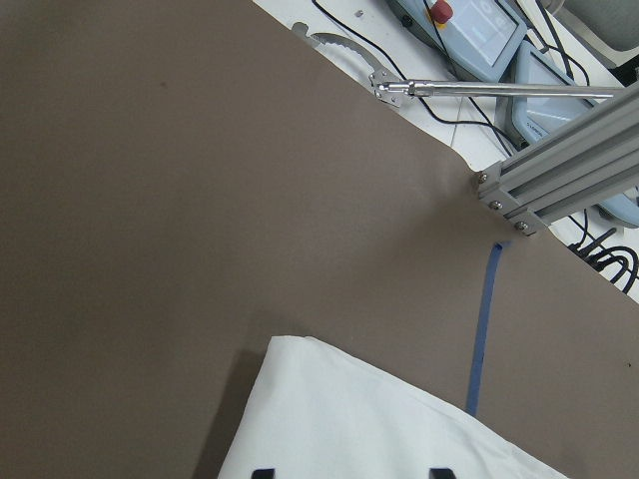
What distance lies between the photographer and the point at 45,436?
7.52 inches

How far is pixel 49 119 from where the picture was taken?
0.787 feet

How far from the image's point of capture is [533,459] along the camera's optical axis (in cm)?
30.6

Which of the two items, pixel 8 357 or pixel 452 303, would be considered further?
pixel 452 303

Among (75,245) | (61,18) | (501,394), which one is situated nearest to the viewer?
(75,245)

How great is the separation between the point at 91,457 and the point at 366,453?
0.135m

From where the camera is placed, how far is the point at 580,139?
32.1cm

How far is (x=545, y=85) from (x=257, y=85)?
1.699 ft

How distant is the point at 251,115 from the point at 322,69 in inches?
3.45

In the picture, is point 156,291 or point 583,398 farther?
point 583,398

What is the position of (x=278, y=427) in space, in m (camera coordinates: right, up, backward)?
(-0.020, -0.090, -0.226)

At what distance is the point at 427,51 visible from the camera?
0.644 m

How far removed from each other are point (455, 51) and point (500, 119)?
12.3 centimetres

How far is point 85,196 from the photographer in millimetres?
235

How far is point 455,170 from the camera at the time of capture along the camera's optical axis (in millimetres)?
396

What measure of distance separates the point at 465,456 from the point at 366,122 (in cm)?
24.5

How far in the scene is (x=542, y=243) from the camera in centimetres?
42.3

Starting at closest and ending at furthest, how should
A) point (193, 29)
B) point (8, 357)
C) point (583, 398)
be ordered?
point (8, 357)
point (193, 29)
point (583, 398)

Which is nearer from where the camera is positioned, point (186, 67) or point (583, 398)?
point (186, 67)

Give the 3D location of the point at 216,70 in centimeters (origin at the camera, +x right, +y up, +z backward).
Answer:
(-6.9, 11.4, -30.8)

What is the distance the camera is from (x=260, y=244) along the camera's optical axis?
276mm

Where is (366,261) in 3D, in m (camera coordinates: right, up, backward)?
(0.032, -0.013, -0.313)

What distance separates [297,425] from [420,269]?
15.1cm
